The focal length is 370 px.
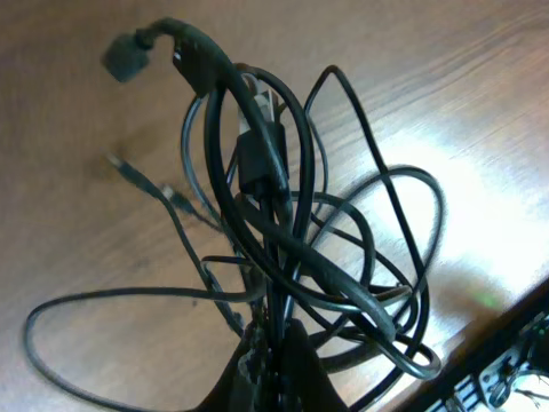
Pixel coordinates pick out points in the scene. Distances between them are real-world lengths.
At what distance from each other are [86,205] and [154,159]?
0.058m

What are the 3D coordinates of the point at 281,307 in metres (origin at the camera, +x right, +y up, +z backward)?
(0.002, -0.025, -0.092)

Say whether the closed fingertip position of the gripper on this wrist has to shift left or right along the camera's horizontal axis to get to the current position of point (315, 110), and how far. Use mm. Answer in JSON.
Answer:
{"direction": "right", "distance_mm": 33}

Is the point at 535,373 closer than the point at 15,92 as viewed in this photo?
No

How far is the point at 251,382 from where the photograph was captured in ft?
0.207

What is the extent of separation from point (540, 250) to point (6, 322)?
1.839 feet

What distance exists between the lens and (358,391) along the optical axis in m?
0.401

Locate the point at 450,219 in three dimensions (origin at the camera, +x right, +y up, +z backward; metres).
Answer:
(0.188, -0.014, -0.391)

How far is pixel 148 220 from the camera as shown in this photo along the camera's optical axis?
28.3cm

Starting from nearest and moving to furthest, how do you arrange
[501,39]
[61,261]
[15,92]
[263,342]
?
[263,342], [15,92], [61,261], [501,39]

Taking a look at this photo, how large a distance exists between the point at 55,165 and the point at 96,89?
0.191ft

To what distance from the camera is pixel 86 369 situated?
0.959 ft

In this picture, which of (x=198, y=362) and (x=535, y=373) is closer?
(x=198, y=362)

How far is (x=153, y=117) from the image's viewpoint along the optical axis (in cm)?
26.8

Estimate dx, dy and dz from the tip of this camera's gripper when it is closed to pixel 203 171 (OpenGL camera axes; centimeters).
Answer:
(-5.6, 6.1, -19.4)

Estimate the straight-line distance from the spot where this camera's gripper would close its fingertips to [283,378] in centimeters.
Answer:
2.7

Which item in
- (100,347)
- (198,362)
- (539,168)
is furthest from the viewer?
(539,168)

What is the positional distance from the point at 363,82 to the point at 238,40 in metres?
0.113

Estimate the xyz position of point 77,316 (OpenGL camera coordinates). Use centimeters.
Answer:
(-14.8, -8.3, -28.1)

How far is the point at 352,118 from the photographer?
0.324 m

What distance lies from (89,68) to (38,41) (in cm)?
3.1

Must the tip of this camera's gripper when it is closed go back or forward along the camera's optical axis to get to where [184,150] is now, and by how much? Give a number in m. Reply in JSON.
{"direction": "forward", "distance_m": 0.185}

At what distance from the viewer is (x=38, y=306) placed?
27.0cm

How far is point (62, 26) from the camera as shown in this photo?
238mm

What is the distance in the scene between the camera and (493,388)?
0.443 m

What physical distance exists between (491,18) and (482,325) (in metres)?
0.346

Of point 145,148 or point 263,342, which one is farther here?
point 145,148
